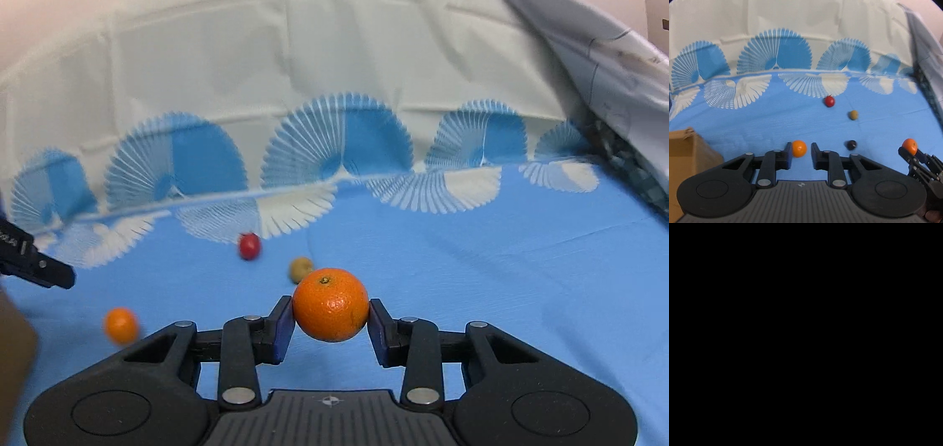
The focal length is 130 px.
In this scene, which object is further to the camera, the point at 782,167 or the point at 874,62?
the point at 874,62

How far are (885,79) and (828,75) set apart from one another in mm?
336

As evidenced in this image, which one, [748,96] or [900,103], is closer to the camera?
[748,96]

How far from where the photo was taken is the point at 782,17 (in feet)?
1.011

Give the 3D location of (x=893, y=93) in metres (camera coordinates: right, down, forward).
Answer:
(0.423, -0.097, 0.479)

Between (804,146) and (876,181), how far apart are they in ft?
0.648

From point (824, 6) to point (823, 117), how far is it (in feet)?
1.227

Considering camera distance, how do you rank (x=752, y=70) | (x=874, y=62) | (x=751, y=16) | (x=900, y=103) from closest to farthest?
1. (x=751, y=16)
2. (x=752, y=70)
3. (x=900, y=103)
4. (x=874, y=62)

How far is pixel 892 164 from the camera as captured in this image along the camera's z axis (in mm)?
282

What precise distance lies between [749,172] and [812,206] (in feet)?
0.173

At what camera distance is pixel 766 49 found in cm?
36.3

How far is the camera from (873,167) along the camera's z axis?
75mm

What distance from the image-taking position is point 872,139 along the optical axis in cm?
32.7

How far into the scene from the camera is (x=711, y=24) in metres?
0.241

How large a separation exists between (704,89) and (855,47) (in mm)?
607

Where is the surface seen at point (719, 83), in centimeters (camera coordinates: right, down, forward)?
(-29.2, -10.9, 37.1)

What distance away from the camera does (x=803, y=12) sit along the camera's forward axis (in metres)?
0.314

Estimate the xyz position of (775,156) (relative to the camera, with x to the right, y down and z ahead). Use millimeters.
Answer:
(-22, 35, 102)

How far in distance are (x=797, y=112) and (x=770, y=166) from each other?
275mm

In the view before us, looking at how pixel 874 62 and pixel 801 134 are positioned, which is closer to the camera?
pixel 801 134

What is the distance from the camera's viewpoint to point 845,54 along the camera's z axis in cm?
45.1

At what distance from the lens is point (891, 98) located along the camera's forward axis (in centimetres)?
45.4

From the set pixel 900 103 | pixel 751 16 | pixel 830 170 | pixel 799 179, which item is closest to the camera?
pixel 830 170
